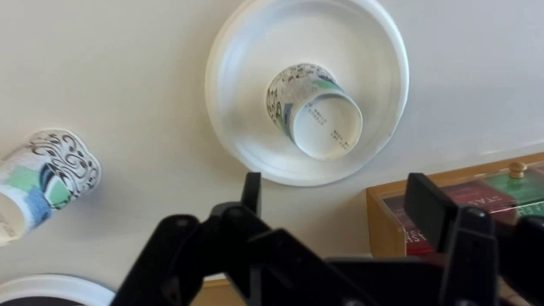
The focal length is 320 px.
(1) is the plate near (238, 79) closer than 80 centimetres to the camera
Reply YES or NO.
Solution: YES
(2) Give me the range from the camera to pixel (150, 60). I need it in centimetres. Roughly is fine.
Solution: 34 centimetres
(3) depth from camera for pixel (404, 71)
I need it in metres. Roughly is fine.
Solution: 0.35 metres
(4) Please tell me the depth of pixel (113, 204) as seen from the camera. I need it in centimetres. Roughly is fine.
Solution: 40 centimetres
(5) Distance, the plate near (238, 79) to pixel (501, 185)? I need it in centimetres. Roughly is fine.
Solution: 34 centimetres
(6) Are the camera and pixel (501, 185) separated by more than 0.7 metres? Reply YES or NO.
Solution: NO
